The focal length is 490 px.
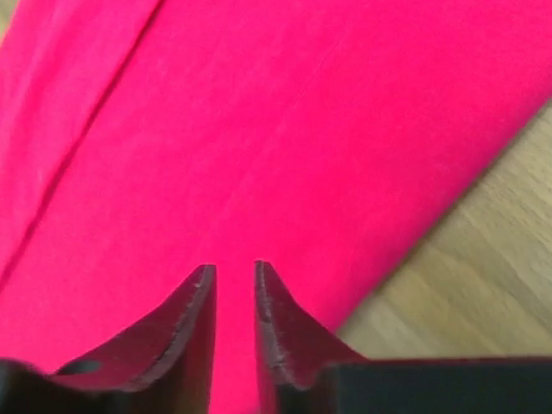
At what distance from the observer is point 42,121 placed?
11.74 inches

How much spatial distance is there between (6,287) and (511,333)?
30.2 cm

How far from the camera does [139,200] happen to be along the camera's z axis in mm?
265

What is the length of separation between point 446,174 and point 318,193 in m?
0.054

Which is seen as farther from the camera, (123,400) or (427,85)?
(427,85)

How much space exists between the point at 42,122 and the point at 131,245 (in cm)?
10.3

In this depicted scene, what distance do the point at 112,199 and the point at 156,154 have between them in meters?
0.040

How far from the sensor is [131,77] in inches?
10.53

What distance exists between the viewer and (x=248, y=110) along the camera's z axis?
234 mm

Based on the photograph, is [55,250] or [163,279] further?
[55,250]

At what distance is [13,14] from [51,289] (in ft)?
0.600

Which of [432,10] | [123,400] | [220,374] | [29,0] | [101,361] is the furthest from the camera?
[29,0]

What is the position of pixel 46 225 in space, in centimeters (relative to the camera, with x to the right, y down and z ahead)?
(-14.4, 1.2, 30.1)

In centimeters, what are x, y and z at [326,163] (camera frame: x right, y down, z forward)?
(2.2, -1.9, 21.5)

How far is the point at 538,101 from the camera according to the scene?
17.9 cm

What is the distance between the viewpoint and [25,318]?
313 mm

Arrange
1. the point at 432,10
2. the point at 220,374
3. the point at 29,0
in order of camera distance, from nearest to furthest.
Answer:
the point at 432,10 → the point at 220,374 → the point at 29,0

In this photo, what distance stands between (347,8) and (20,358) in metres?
0.291

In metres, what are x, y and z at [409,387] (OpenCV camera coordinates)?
(0.009, 0.012, 0.033)

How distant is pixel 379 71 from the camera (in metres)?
0.203

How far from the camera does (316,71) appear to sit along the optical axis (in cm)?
21.6

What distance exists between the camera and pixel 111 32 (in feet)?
0.888
